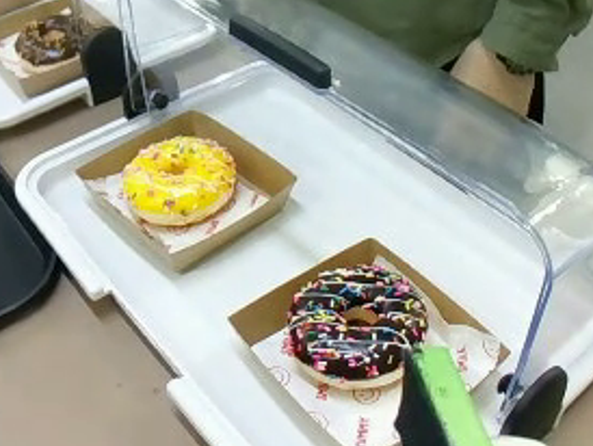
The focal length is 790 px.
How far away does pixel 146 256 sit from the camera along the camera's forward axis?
641 mm

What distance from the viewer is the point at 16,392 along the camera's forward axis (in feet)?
1.827

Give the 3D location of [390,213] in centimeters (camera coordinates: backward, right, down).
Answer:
(-62.6, 7.5, -0.7)

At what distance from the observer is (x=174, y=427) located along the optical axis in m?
0.520

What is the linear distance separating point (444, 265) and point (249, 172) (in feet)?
0.653

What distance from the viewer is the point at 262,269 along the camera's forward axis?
1.998 ft

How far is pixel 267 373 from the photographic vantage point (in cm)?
52.7

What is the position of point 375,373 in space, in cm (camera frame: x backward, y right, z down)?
(-49.3, 5.0, 9.5)

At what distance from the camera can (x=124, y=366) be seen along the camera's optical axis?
563mm

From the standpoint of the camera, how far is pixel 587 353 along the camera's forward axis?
48.8 cm

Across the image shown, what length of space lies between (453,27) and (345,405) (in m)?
0.381

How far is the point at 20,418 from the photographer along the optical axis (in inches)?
21.24

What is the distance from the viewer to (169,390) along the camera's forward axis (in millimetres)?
527

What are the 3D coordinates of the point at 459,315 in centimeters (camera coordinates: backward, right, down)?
(-52.8, 11.1, 6.4)
